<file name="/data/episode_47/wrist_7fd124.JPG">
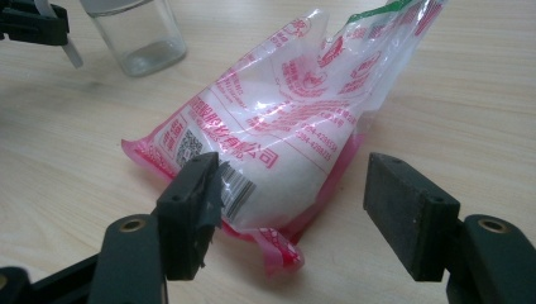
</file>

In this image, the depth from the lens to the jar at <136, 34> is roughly 0.25 m.
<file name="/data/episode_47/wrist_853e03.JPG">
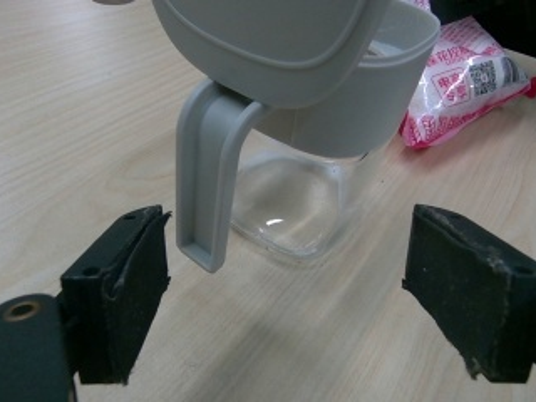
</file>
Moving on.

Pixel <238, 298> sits 0.16 m from the camera.
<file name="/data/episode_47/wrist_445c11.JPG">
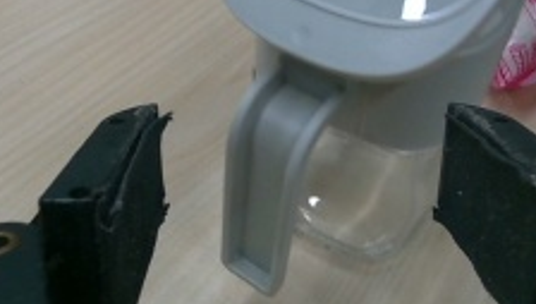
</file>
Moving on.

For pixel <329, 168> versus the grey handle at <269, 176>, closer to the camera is the grey handle at <269, 176>.
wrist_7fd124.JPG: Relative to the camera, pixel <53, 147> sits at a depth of 0.23 m.
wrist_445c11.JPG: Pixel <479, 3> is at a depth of 0.11 m.
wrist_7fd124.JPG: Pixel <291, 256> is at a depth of 0.12 m.
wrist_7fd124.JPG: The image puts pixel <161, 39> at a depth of 0.26 m.
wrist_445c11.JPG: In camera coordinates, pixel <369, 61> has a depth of 0.12 m.
